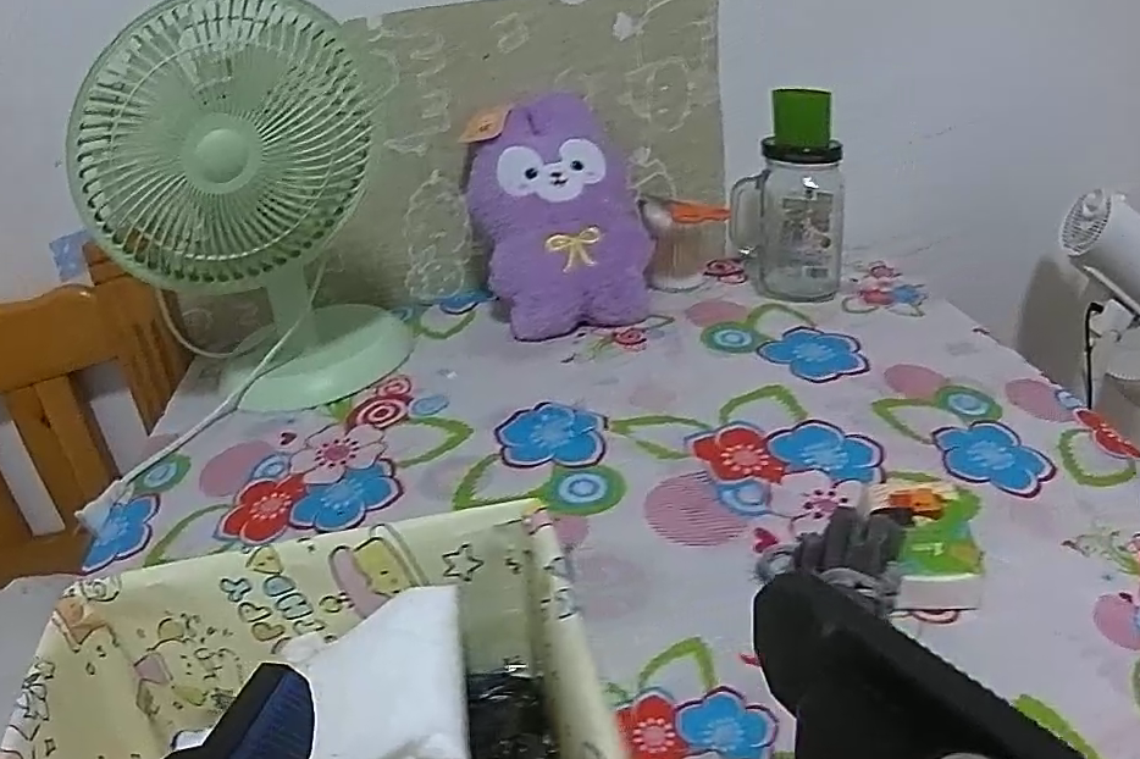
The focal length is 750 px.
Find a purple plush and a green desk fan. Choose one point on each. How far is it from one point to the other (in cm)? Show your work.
Purple plush: at (549, 199), depth ~ 58.0 cm
Green desk fan: at (217, 138), depth ~ 39.4 cm
Gap across the image ~ 20.1 cm
Depth gap = 58.0 - 39.4 = 18.6 cm
Straight-line distance = sqrt(gap across the image**2 + depth gap**2) = sqrt(20.1**2 + 18.6**2) = 27.4 cm
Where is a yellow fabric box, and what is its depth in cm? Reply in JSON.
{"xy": [143, 655], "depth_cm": 26.2}
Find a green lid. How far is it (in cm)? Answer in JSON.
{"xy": [801, 110], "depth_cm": 55.0}
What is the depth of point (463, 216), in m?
0.682
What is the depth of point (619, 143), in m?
0.670
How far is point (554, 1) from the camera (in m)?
0.584
